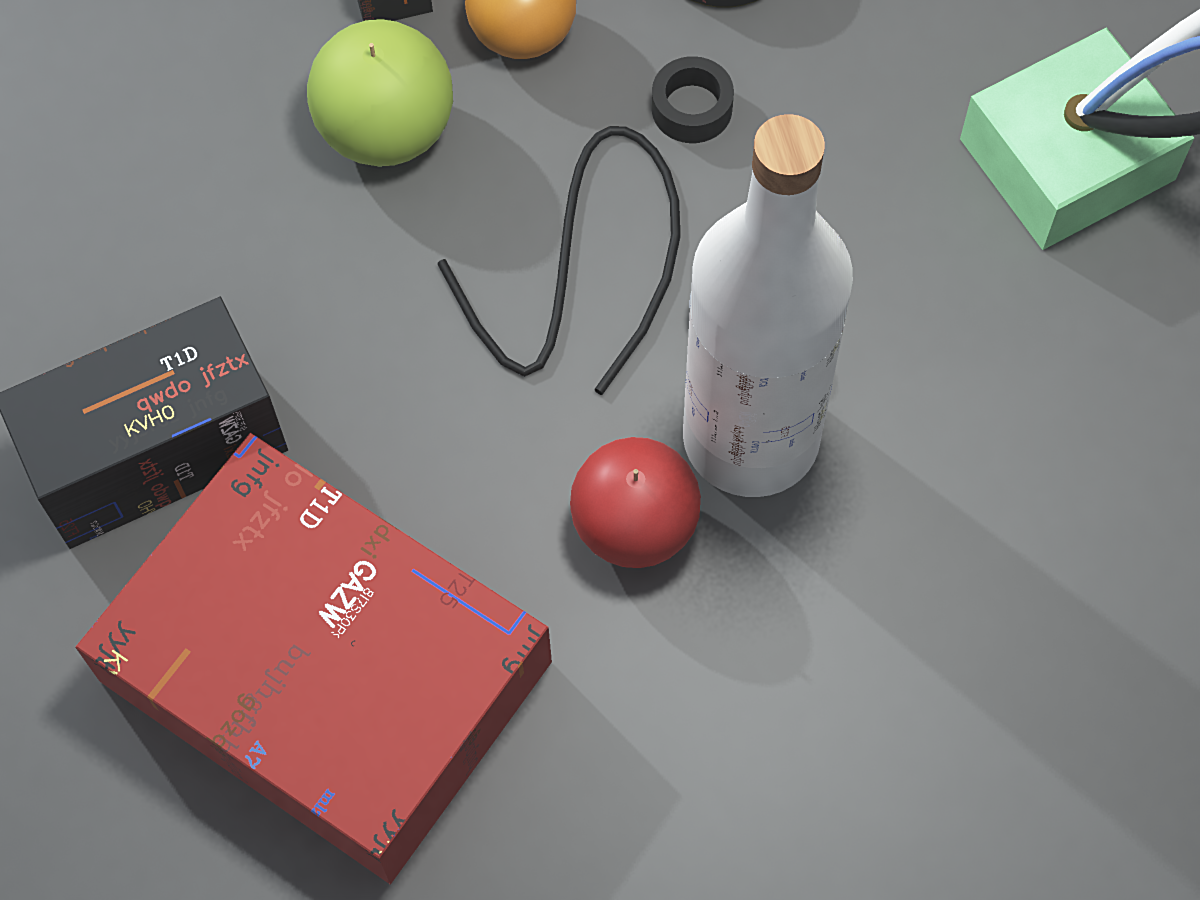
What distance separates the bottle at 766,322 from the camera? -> 101.8 cm
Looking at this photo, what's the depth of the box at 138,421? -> 113.9 cm
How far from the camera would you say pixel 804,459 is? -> 117.5 cm
